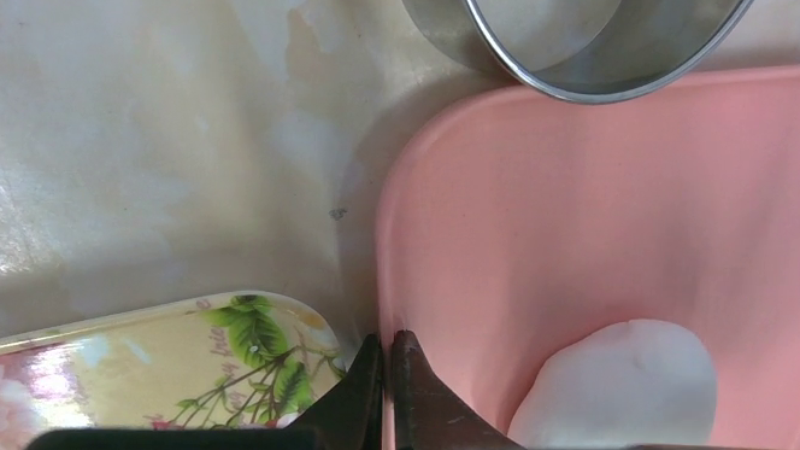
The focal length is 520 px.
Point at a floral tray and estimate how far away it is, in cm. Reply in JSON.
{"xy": [218, 361], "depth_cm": 13.5}
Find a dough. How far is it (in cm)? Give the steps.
Location: (622, 391)
Edge pixels: (534, 384), (716, 384)
Size in pixels = 716 - 534 = 182 px
Physical size: about 6.3 cm
Depth = focal length * physical size / size in pixels = 520 * 6.3 / 182 = 18.0 cm
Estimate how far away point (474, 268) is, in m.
0.151
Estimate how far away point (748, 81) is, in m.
0.153
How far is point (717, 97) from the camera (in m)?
0.152
